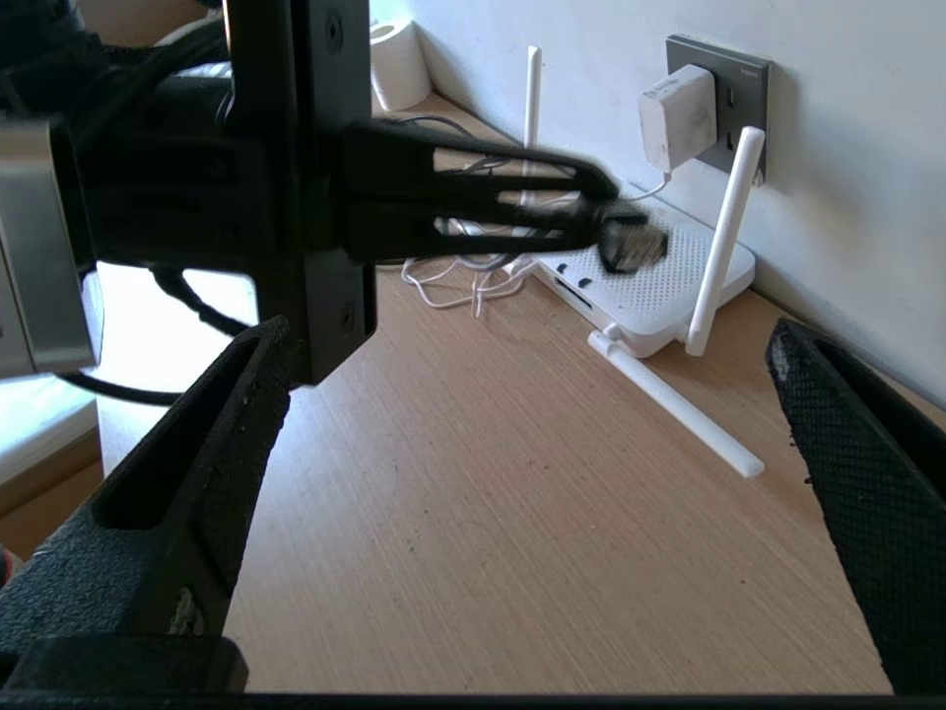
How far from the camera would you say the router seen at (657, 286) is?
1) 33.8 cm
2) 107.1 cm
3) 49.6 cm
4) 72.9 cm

3) 49.6 cm

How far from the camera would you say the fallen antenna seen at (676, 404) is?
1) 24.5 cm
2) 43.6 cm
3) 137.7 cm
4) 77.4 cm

2) 43.6 cm

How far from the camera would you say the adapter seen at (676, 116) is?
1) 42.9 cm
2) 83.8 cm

1) 42.9 cm

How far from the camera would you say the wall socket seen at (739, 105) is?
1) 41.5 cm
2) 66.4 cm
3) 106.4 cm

1) 41.5 cm

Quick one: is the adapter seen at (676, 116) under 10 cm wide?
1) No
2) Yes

2) Yes

